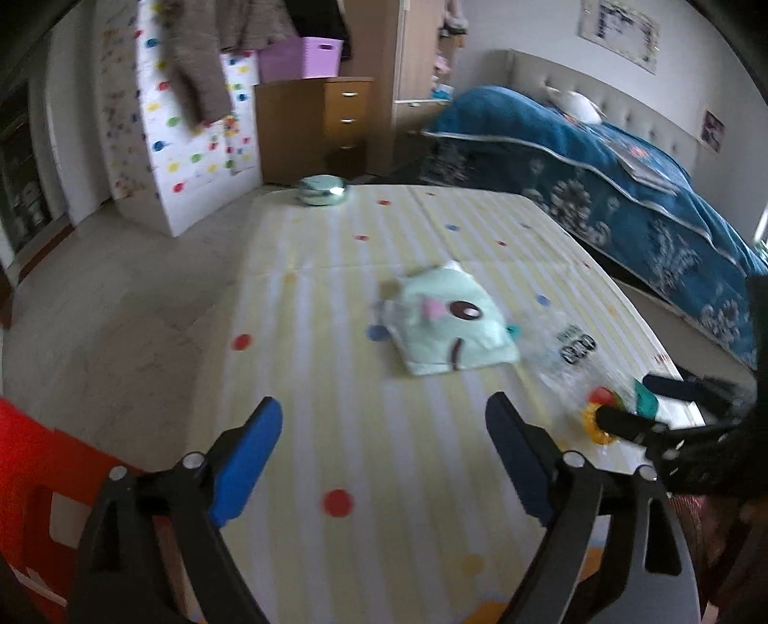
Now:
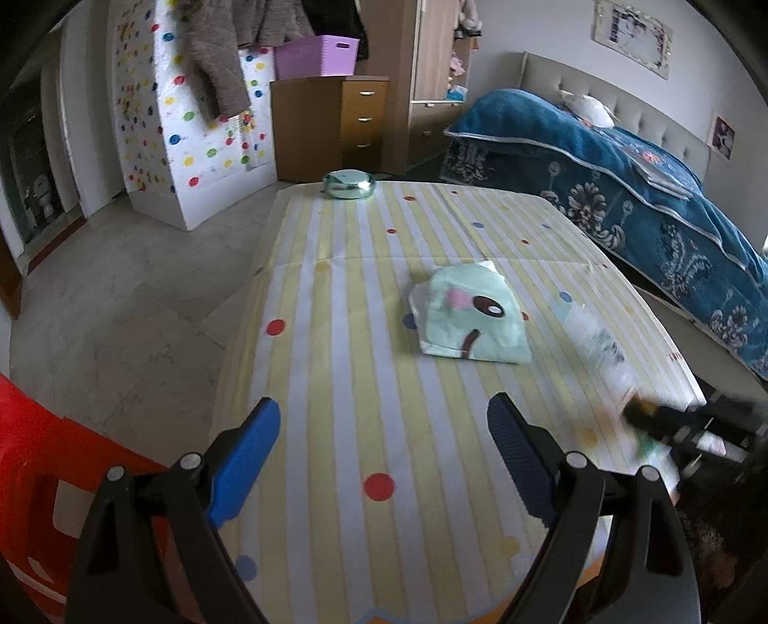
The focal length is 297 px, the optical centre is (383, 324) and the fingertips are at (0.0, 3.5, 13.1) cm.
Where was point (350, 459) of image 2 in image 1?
[309, 475]
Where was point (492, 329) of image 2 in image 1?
[463, 337]
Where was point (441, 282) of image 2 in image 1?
[408, 290]
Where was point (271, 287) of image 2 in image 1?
[240, 301]
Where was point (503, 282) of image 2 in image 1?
[474, 288]
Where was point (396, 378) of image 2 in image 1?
[357, 393]
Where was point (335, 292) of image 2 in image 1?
[301, 304]
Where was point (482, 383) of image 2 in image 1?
[449, 395]
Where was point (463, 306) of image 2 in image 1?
[432, 314]
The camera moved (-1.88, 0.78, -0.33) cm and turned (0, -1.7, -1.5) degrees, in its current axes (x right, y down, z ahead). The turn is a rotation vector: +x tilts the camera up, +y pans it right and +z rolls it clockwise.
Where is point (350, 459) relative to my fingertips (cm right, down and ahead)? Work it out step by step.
In image 1: (309, 475)
Lens distortion: too large to triangulate
Depth by eye ≈ 13.9 cm
Right of the camera ≈ -1.7 cm
Down from the camera ≈ 6.9 cm
Offset = (right, down, depth) − fingertips = (-1.7, 6.9, 13.9) − (0.0, 3.5, 13.1) = (-1.7, 3.4, 0.8) cm
Between the fingers? no
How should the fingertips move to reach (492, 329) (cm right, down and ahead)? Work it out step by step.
In image 1: (463, 337)
Lens distortion: too large to triangulate
Depth by eye ≈ 19.4 cm
Right of the camera ≈ 7.5 cm
Down from the camera ≈ 0.3 cm
Offset = (right, down, depth) − fingertips = (7.5, 0.3, 19.4) − (0.0, 3.5, 13.1) = (7.5, -3.2, 6.3) cm
Between the fingers? no
